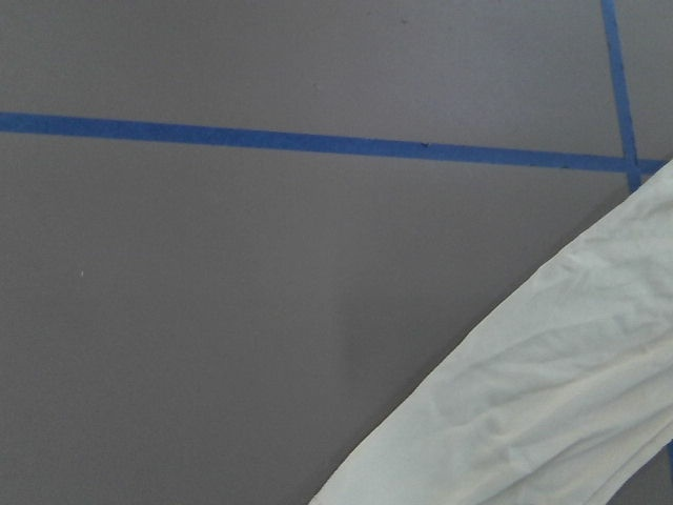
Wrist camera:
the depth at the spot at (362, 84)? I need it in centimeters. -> Estimated at 26.8 cm.
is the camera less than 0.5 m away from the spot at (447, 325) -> yes
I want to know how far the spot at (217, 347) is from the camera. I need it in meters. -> 0.227 m, roughly.
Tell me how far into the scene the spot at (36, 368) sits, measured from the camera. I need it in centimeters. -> The spot at (36, 368) sits about 20.9 cm away.
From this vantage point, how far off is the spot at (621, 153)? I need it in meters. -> I'd say 0.297 m.
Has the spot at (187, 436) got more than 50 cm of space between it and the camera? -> no
